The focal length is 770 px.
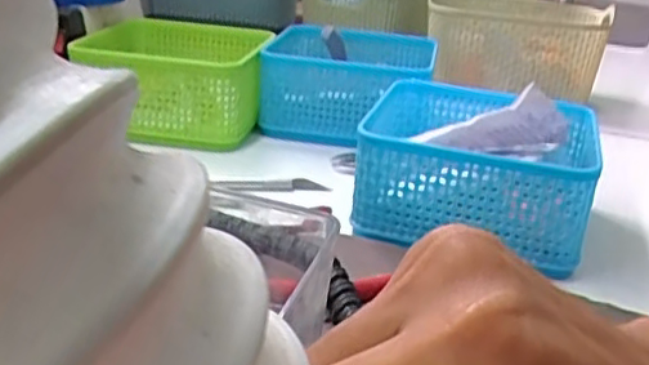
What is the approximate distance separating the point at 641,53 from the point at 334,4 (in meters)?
0.479

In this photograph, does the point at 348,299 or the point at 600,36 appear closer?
the point at 348,299

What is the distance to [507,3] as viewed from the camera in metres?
0.687

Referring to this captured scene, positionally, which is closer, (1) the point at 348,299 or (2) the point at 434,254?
(2) the point at 434,254

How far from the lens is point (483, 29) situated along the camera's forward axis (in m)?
0.684

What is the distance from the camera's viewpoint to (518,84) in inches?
28.45

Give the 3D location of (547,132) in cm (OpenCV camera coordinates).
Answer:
(14.0, -3.1, 48.4)

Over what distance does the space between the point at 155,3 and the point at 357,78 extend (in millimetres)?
393

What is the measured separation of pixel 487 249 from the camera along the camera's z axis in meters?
0.178

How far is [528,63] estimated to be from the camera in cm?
69.3

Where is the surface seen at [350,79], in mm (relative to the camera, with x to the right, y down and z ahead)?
(19, -74, 556)

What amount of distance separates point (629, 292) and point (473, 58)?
34.2cm

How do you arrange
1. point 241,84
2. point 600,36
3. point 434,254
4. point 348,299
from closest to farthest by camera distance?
point 434,254
point 348,299
point 241,84
point 600,36

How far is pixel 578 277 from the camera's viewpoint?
40.7cm

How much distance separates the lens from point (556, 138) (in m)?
0.490

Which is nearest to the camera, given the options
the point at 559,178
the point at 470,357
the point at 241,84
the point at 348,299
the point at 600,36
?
the point at 470,357

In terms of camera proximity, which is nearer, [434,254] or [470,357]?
[470,357]

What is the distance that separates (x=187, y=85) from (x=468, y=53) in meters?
0.286

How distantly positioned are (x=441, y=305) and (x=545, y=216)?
9.50 inches

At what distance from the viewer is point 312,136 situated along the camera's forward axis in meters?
0.574

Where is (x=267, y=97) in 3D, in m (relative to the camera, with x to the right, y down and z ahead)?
(-0.042, -0.063, 0.571)

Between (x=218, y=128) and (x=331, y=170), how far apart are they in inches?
3.35

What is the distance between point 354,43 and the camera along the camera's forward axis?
64.6 cm
